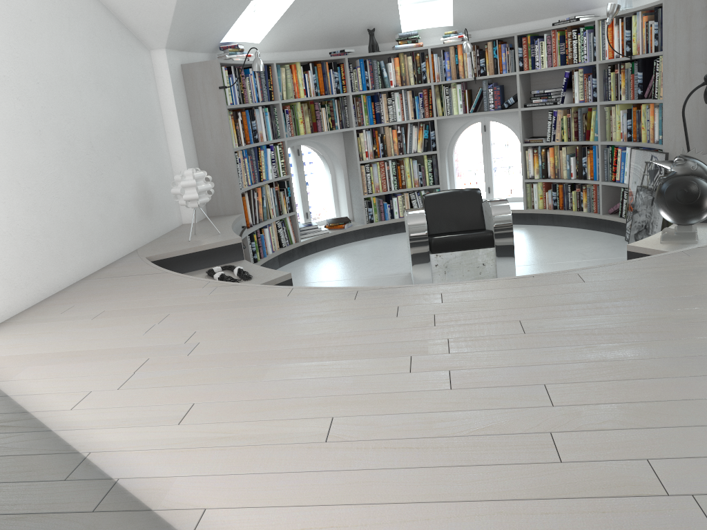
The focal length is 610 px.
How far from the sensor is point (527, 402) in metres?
1.72

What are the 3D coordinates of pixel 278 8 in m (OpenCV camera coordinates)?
(-0.74, -2.34, 6.01)

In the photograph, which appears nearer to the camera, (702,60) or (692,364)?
(692,364)

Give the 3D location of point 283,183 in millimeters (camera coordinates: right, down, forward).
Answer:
(-734, -665, 6412)

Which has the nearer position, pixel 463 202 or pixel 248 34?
pixel 463 202

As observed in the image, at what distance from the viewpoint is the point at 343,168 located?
7.20m

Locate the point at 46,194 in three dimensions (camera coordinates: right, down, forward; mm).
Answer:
(-1780, -304, 3549)

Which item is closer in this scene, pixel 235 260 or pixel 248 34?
pixel 235 260

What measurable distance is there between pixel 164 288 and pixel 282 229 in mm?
3060

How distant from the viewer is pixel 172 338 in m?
2.57

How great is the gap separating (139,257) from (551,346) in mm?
3070

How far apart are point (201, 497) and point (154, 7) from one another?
396 centimetres

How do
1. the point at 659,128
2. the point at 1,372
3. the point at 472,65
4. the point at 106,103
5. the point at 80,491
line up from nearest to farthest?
1. the point at 80,491
2. the point at 1,372
3. the point at 106,103
4. the point at 659,128
5. the point at 472,65

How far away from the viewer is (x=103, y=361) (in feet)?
7.92

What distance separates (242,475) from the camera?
1533 mm

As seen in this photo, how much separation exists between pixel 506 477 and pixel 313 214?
25885 mm

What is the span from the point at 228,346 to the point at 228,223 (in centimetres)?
288

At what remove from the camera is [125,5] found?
4412 mm

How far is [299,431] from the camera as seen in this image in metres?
1.71

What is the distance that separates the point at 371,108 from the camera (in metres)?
6.91

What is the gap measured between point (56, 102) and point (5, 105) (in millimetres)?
472

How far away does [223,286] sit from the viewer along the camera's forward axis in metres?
3.26

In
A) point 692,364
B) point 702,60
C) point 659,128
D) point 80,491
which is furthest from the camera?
point 659,128
